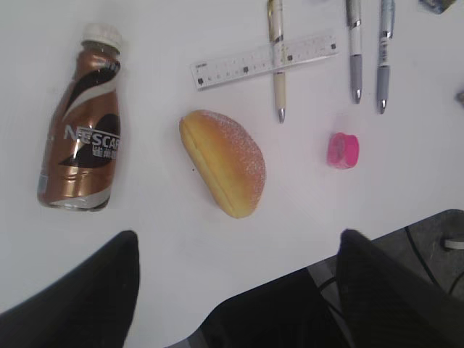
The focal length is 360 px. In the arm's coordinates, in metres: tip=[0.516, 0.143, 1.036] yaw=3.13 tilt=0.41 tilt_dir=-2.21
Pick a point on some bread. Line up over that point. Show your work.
Bread: at (226, 156)
Going straight down, the gripper lands at: (173, 182)
Gap right in the image ≈ 0.043 m
Gap up in the image ≈ 0.029 m
Image right, in the arm's axes = (cos(yaw), sin(yaw)) = (cos(3.13), sin(3.13)) = (-1.000, 0.012)
Image up, in the arm's axes = (-sin(yaw), cos(yaw)) = (-0.012, -1.000)
Move = gap right · image right + gap up · image up = 0.043 · (-1.000, 0.012) + 0.029 · (-0.012, -1.000) = (-0.043, -0.028) m
New position = tip + move = (0.516, 0.143) + (-0.043, -0.028) = (0.473, 0.115) m
Length of the move = √((-0.043)² + (-0.028)²) = 0.051 m
Lined up already (within 0.02 m)? 0.051 ≥ 0.02, so no
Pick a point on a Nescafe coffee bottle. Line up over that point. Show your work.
Nescafe coffee bottle: at (83, 141)
Going straight down, the gripper lands at: (173, 182)
Gap right in the image ≈ -0.077 m
Gap up in the image ≈ 0.041 m
Image right, in the arm's axes = (cos(yaw), sin(yaw)) = (cos(3.13), sin(3.13)) = (-1.000, 0.012)
Image up, in the arm's axes = (-sin(yaw), cos(yaw)) = (-0.012, -1.000)
Move = gap right · image right + gap up · image up = -0.077 · (-1.000, 0.012) + 0.041 · (-0.012, -1.000) = (0.077, -0.042) m
New position = tip + move = (0.516, 0.143) + (0.077, -0.042) = (0.593, 0.101) m
Length of the move = √(0.077² + (-0.042)²) = 0.088 m
Lined up already (within 0.02 m)? 0.088 ≥ 0.02, so no
